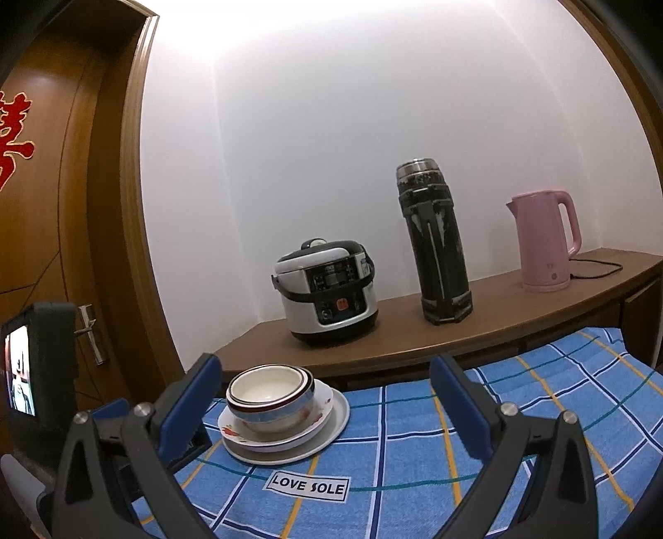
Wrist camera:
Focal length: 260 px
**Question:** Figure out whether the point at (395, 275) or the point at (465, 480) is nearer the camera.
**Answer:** the point at (465, 480)

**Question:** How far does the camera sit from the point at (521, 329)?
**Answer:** 34.1 centimetres

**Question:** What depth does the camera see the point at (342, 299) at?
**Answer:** 49.6 centimetres

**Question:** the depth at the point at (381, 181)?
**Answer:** 73.6 centimetres

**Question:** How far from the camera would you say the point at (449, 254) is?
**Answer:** 44.1 centimetres

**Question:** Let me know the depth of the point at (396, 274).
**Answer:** 77.0 centimetres

